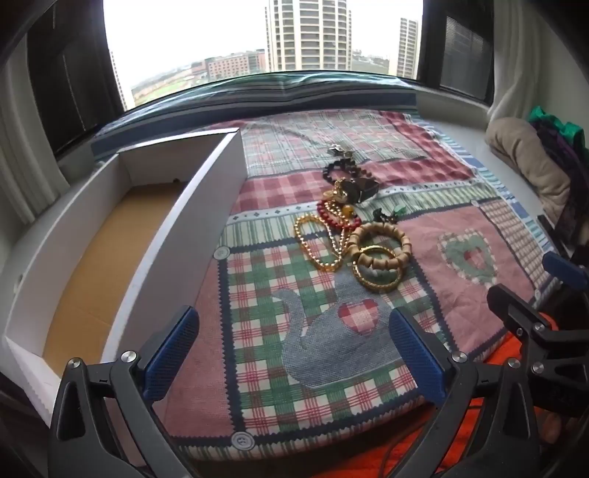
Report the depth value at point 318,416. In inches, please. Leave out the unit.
6.5

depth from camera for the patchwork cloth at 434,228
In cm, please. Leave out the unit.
31.1

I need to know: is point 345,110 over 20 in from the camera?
Yes.

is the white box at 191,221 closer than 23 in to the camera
Yes.

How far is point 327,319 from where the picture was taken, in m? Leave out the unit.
0.235

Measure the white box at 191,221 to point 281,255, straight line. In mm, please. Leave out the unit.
122

